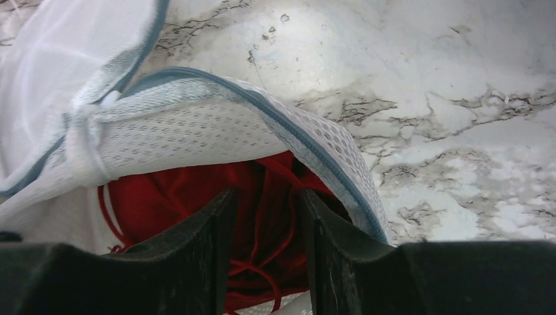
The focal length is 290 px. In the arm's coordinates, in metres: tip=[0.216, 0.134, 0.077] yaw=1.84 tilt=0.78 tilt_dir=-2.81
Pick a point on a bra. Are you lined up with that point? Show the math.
Bra: pixel (171, 196)
Going straight down, the gripper lands at: (271, 184)
Error right in the picture ≈ -0.062 m
Error up in the picture ≈ -0.007 m
Picture right, in the arm's axes = (cos(yaw), sin(yaw)) = (cos(1.84), sin(1.84)) = (-0.266, 0.964)
Picture up, in the arm's axes = (-sin(yaw), cos(yaw)) = (-0.964, -0.266)
Move = error right * picture right + error up * picture up = -0.062 * (-0.266, 0.964) + (-0.007) * (-0.964, -0.266) = (0.023, -0.058) m
Target = tip + move = (0.216, 0.134) + (0.023, -0.058) = (0.239, 0.076) m
Length of the move = sqrt(0.023^2 + (-0.058)^2) = 0.062 m
Lined up (within 0.02 m)? 0.062 >= 0.02, so no
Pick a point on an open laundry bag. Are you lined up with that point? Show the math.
Open laundry bag: pixel (216, 131)
Going straight down, the gripper lands at: (271, 184)
Error right in the picture ≈ -0.015 m
Error up in the picture ≈ 0.032 m
Picture right, in the arm's axes = (cos(yaw), sin(yaw)) = (cos(1.84), sin(1.84)) = (-0.266, 0.964)
Picture up, in the arm's axes = (-sin(yaw), cos(yaw)) = (-0.964, -0.266)
Move = error right * picture right + error up * picture up = -0.015 * (-0.266, 0.964) + 0.032 * (-0.964, -0.266) = (-0.027, -0.023) m
Target = tip + move = (0.216, 0.134) + (-0.027, -0.023) = (0.189, 0.111) m
Length of the move = sqrt((-0.027)^2 + (-0.023)^2) = 0.035 m
Lined up (within 0.02 m)? 0.035 >= 0.02, so no
